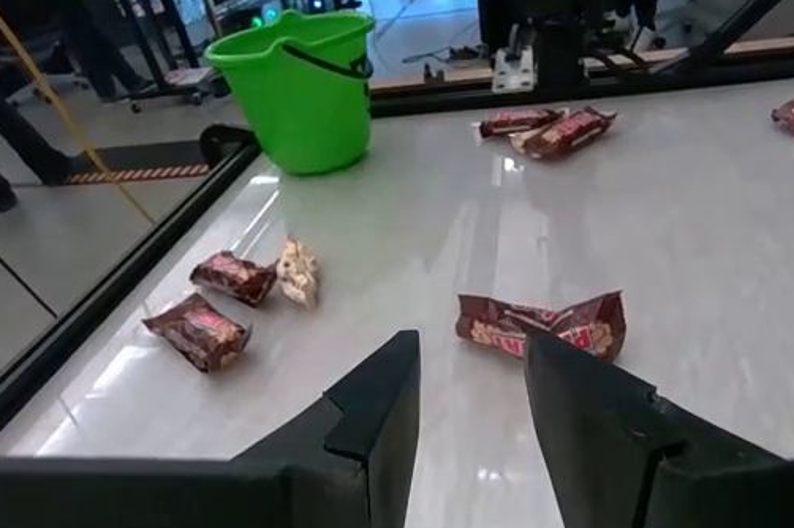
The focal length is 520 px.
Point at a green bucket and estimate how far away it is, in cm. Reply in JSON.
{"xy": [293, 64], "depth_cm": 45.1}
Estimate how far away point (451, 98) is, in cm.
63.4
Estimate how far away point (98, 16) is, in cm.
369.0
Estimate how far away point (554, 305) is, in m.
0.33
